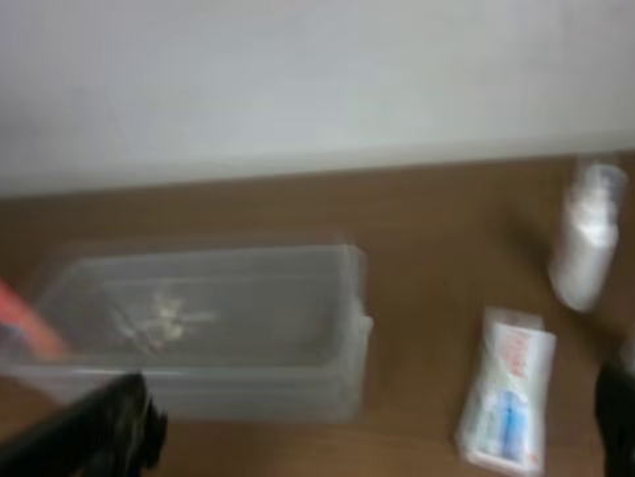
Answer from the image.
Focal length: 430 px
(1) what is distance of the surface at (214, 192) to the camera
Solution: Roughly 68.8 cm.
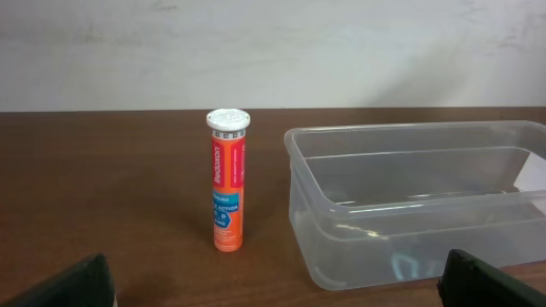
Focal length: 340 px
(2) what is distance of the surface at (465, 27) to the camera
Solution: Roughly 64.1 cm.
